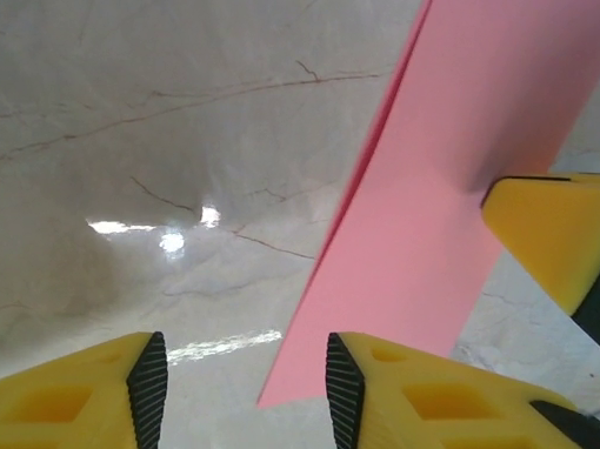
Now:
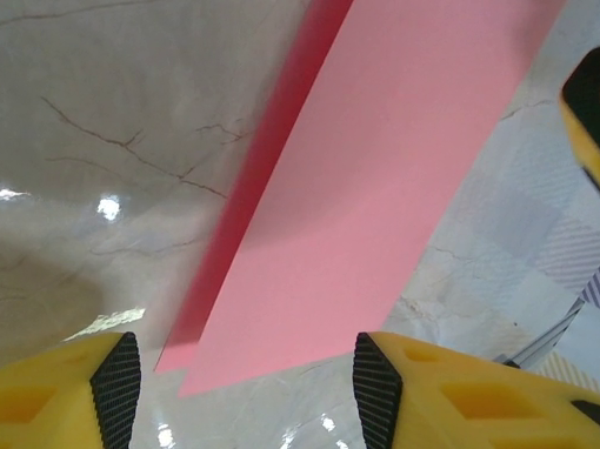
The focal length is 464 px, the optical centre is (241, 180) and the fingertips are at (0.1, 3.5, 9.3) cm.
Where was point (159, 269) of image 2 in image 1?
[218, 308]
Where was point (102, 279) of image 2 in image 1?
[172, 315]
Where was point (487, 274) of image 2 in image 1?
[547, 321]
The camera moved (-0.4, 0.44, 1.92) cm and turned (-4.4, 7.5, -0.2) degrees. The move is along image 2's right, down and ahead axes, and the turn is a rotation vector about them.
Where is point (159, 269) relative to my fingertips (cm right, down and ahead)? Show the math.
Match in image 1: (218, 308)
Lens distortion: small
Without the rotation = (218, 308) rotated by (4.4, -7.5, 0.2) degrees = (157, 272)
Shift in y = 272 - 269 = 3 px, too small to triangulate
Depth ~ 9.8 cm
Right of the camera = (x - centre x) * depth / focal length = (159 - 241) * 9.8 / 464 = -1.7 cm
Down from the camera = (y - centre y) * depth / focal length = (269 - 180) * 9.8 / 464 = 1.9 cm
From the fingertips = (right, down, depth) - fingertips = (-1.7, 1.9, 9.8) - (0.1, 3.5, 9.3) = (-1.8, -1.6, 0.5) cm
Between the fingers? maybe
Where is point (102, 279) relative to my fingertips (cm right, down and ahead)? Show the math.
Match in image 1: (172, 315)
Lens distortion: small
Without the rotation = (172, 315) rotated by (4.4, -7.5, 0.2) degrees = (110, 280)
Shift in x = 110 - 102 = 8 px, too small to triangulate
Depth ~ 9.0 cm
Right of the camera = (x - centre x) * depth / focal length = (102 - 241) * 9.0 / 464 = -2.7 cm
Down from the camera = (y - centre y) * depth / focal length = (279 - 180) * 9.0 / 464 = 1.9 cm
From the fingertips = (right, down, depth) - fingertips = (-2.7, 1.9, 9.0) - (0.1, 3.5, 9.3) = (-2.8, -1.6, -0.3) cm
Between the fingers? maybe
